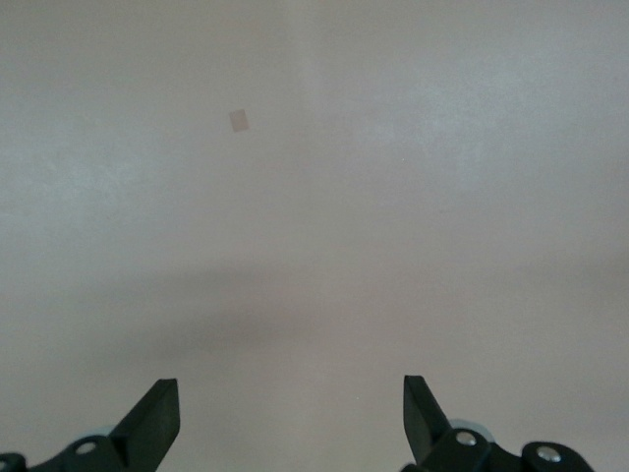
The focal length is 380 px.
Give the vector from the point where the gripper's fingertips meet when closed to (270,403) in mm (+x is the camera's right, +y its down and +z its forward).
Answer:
(-67, 208, 464)

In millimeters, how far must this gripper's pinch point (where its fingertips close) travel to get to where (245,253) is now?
440

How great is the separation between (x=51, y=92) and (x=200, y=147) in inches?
9.20

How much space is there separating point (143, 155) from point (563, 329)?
704 mm

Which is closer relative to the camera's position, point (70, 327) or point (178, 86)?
point (178, 86)

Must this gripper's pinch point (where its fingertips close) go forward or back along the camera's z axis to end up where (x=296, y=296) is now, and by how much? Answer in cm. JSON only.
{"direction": "forward", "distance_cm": 43.4}

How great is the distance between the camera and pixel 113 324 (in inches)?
24.10

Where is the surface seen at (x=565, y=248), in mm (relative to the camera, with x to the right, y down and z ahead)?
(379, 12, 577)

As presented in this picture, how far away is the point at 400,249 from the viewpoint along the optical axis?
1.913 ft

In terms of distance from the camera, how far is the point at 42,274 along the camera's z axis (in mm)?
602

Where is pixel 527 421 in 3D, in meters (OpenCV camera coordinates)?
(0.346, 0.298, 0.622)

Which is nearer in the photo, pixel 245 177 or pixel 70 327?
pixel 245 177

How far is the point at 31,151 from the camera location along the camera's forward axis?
572 millimetres

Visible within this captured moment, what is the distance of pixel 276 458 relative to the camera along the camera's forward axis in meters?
0.64

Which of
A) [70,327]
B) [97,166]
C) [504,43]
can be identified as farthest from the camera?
[70,327]

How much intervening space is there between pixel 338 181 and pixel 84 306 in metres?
0.45

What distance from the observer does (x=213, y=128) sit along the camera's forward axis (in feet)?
1.84

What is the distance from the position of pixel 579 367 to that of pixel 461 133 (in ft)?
1.38

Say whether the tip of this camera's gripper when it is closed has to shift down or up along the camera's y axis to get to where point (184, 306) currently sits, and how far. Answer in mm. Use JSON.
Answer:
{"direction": "down", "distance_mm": 43}

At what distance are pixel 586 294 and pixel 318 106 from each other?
1.646ft

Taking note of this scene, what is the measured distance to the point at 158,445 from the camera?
0.13m

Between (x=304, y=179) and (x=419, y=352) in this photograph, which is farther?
(x=419, y=352)

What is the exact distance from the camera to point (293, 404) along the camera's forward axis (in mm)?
627

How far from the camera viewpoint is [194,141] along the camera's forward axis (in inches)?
22.26

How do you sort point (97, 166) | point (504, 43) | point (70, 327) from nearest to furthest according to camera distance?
point (504, 43), point (97, 166), point (70, 327)

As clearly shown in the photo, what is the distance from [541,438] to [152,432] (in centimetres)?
70.8

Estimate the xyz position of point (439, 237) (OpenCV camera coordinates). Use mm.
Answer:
(186, -4, 579)
